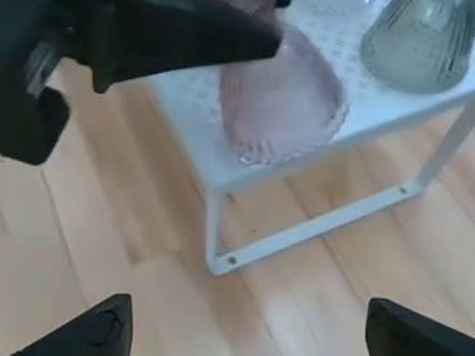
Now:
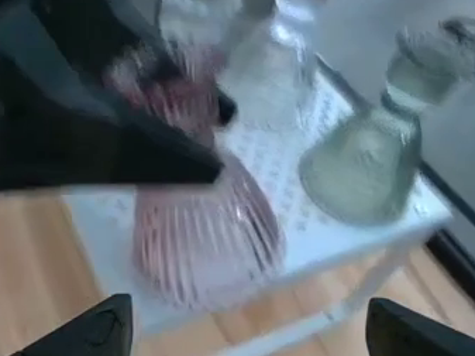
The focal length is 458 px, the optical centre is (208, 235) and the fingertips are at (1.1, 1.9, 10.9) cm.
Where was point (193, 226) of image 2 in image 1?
[264, 95]
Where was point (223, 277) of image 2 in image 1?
[292, 135]
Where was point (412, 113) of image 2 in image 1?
out of view
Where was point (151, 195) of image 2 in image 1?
[230, 76]
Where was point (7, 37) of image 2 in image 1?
out of view
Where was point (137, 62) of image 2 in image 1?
out of view
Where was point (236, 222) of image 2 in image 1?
[300, 88]
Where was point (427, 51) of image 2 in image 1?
out of view
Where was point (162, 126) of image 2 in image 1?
[230, 7]
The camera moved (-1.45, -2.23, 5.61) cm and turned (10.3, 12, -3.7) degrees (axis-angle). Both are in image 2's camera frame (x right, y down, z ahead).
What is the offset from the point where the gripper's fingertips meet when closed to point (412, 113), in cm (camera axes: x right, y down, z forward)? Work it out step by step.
In image 1: out of view, so can't triangulate
Estimated depth ≈ 22.9 cm
Right of the camera = (x - centre x) × depth / focal length = (412 - 208) × 22.9 / 458 = 10.2 cm
Down from the camera = (y - centre y) × depth / focal length = (113 - 235) × 22.9 / 458 = -6.1 cm
Offset = (right, down, depth) - fingertips = (10.2, -6.1, 22.9) - (1.1, 1.9, 10.9) = (9.1, -8.0, 12.0) cm
Is that point where the fingertips would close? no
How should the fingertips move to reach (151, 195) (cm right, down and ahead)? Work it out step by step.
In image 1: (230, 76)
Lens distortion: small
Without the rotation = (230, 76) rotated by (-10.3, -12, 3.7) degrees = (142, 161)
Shift in y = 161 - 195 = -34 px
Pixels from centre = 161 - 235 = -74 px
Depth = (focal length × move down - pixels from centre × move ahead) / shift = (458 × (-2.23) - (-74) × 5.61) / (-34) = (-1021.34 - (-415.14)) / (-34) = -606.2 / (-34) = 17.8 cm
Right of the camera = (x - centre x) × depth / focal length = (151 - 208) × 17.8 / 458 = -2.2 cm
Down from the camera = (y - centre y) × depth / focal length = (195 - 235) × 17.8 / 458 = -1.6 cm
Offset = (right, down, depth) - fingertips = (-2.2, -1.6, 17.8) - (1.1, 1.9, 10.9) = (-3.3, -3.5, 6.9) cm
Is that point where the fingertips would close? no
